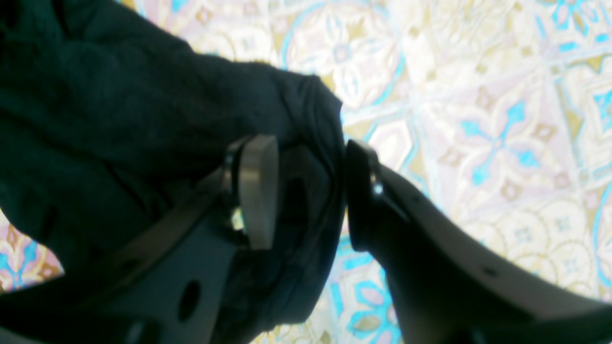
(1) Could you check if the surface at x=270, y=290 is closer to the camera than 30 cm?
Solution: yes
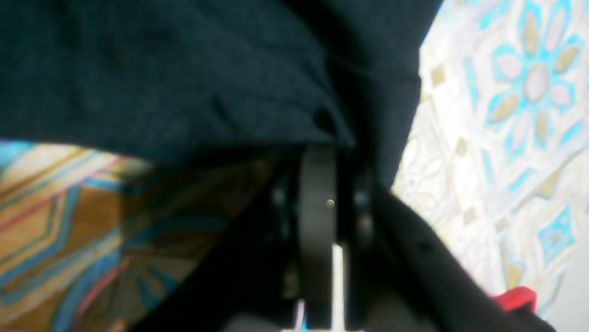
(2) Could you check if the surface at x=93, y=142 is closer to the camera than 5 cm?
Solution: no
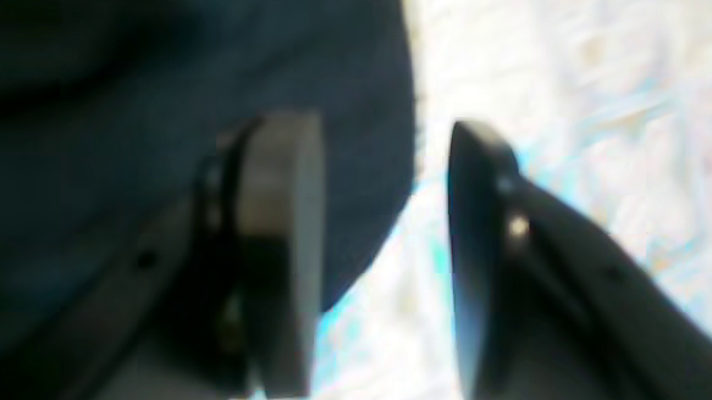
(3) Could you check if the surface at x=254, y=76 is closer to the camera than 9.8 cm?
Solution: no
